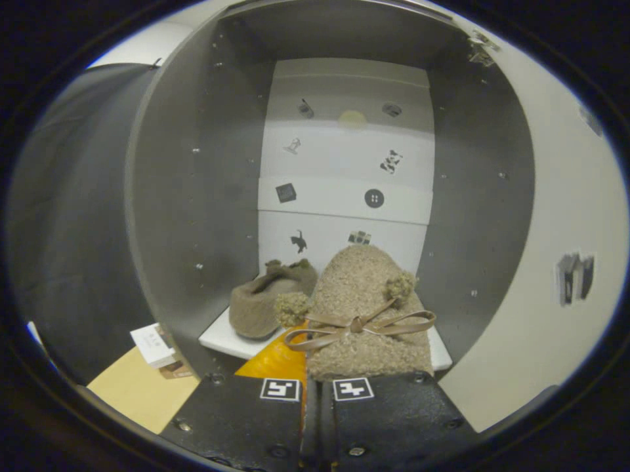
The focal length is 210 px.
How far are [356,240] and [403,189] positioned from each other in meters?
0.149

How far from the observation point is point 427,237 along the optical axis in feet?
1.272

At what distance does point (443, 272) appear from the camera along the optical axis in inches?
11.97

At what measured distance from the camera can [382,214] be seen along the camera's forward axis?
398mm

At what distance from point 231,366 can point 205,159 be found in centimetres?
43.1

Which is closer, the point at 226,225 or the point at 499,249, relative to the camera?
the point at 499,249

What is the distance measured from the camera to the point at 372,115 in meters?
0.357

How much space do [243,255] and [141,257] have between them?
0.769 ft

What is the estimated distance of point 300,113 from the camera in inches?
14.73

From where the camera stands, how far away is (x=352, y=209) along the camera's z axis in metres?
0.405

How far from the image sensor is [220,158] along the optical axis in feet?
0.881

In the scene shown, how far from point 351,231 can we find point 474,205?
0.239 metres

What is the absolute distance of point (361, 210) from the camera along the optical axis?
0.403 meters

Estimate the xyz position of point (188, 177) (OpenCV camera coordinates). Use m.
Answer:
(-0.147, -0.080, 0.211)

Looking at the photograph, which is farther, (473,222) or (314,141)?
(314,141)

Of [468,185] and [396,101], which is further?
[396,101]

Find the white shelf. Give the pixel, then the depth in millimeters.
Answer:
(224, 341), 246 millimeters

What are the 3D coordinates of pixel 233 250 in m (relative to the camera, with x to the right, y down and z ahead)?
(-0.138, 0.026, 0.345)
